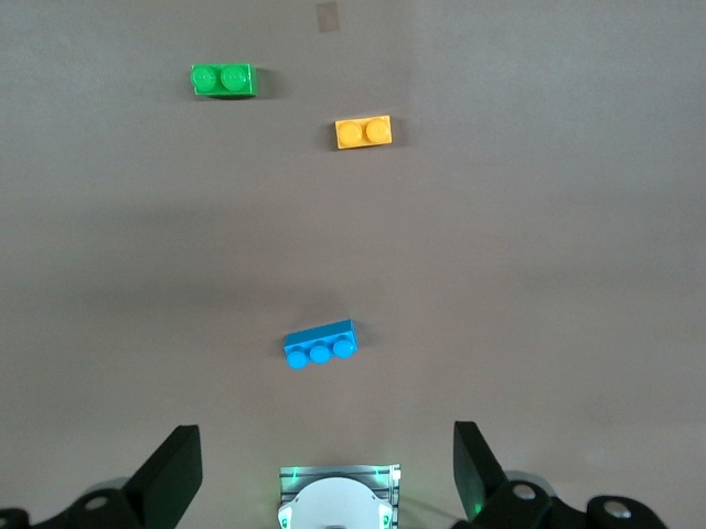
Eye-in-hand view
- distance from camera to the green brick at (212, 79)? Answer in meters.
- About 0.451 m from the camera.
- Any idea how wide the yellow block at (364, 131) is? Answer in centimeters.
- My estimate is 3.2 cm.
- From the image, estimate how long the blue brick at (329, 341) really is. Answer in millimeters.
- That's around 95 mm.
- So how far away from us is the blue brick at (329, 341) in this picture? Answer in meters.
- 0.576 m from the camera.
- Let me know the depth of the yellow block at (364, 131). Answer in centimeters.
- 49.3 cm from the camera.
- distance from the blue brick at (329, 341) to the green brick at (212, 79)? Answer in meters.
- It comes to 0.343 m.
